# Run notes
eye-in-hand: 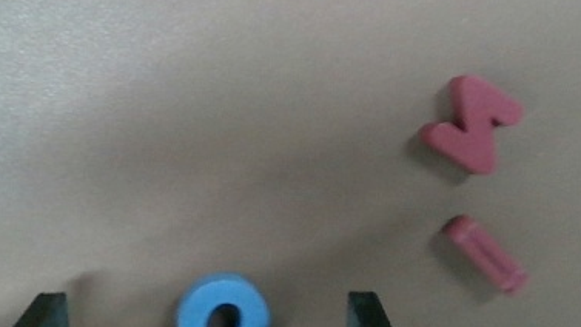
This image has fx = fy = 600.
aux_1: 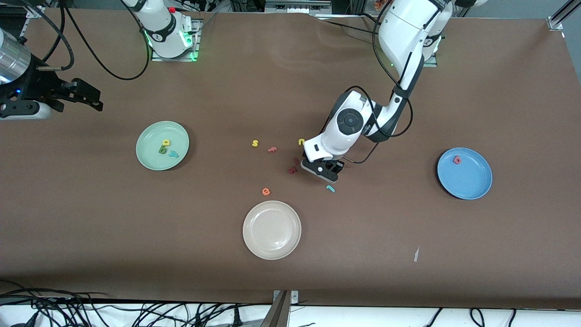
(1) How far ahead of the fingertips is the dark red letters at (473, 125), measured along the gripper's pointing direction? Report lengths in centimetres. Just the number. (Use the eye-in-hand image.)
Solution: 1.6
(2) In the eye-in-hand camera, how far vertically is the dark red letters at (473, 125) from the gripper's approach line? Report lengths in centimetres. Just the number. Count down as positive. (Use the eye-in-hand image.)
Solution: -5.0
